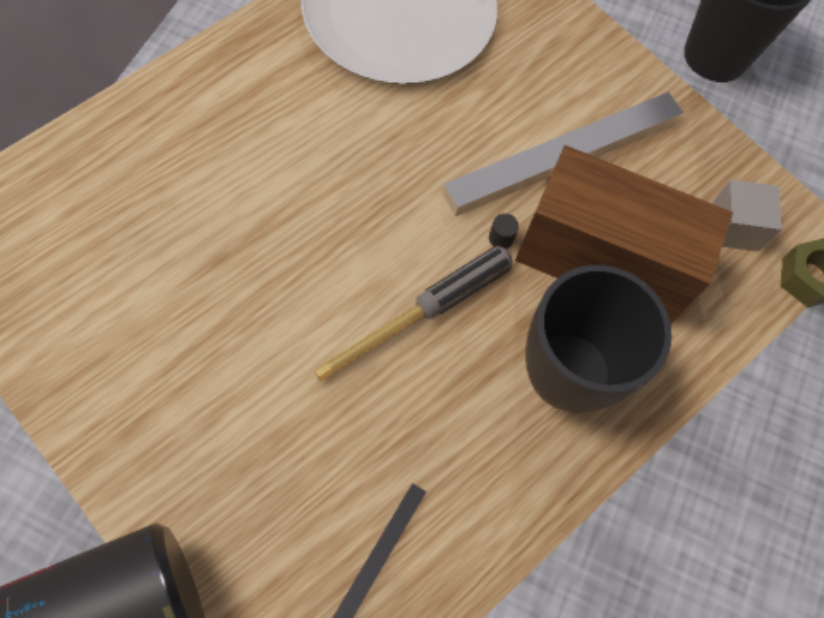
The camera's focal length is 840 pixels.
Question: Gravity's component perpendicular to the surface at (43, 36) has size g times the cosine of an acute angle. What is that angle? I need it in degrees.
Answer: about 90°

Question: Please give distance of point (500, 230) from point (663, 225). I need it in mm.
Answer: about 104 mm

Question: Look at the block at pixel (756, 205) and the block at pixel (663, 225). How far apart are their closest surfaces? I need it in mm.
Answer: about 20 mm

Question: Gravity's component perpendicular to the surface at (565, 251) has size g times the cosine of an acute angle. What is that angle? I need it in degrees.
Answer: about 90°

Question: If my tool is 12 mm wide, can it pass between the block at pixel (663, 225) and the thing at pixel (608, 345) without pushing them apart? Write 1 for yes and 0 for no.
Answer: 1

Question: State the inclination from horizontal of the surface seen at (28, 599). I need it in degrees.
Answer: about 33°

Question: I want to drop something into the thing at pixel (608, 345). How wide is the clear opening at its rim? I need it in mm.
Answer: about 68 mm

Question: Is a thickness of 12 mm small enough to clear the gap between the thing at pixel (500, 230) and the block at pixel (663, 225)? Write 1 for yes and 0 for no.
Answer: 0

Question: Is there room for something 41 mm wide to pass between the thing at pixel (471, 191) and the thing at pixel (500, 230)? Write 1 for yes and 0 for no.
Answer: 0

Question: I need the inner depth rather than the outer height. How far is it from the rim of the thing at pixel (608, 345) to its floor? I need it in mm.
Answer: about 77 mm

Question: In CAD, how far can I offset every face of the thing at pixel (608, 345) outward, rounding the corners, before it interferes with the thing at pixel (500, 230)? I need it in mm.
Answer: about 60 mm

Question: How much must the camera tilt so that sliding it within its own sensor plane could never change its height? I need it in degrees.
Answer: about 23°

